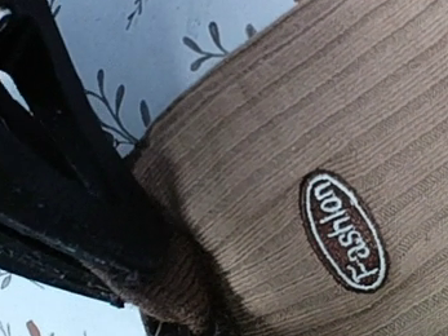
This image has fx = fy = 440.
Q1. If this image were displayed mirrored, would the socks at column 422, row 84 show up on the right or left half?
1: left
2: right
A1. 1: left

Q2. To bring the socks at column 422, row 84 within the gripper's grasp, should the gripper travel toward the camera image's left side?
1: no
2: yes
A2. 1: no

